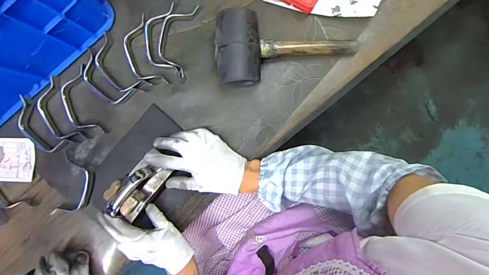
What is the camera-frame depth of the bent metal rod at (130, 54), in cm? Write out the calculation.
Edge pixels: (142, 13), (167, 83)
Physical size across the line of sight ≈ 12.8 cm
Apparent size = sqrt((167 - 142)^2 + (83 - 13)^2) = 74 px
Focal length ≈ 290 px
Depth = focal length * physical size / apparent size = 290 * 12.8 / 74 = 50.2 cm
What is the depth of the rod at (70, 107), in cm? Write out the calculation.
Edge pixels: (82, 64), (103, 133)
Physical size across the line of sight ≈ 12.6 cm
Apparent size = sqrt((103 - 82)^2 + (133 - 64)^2) = 72 px
Depth = focal length * physical size / apparent size = 290 * 12.6 / 72 = 50.8 cm
